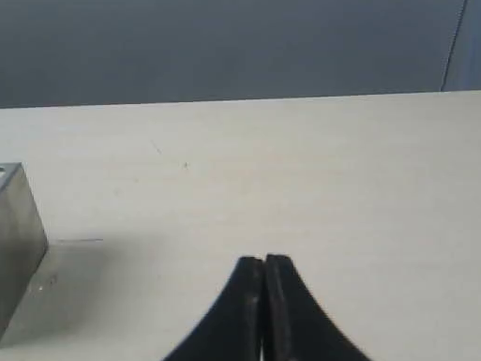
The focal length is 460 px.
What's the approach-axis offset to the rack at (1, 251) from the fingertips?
19.3 centimetres

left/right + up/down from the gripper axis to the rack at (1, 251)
left 18.8 centimetres and down 10.2 centimetres

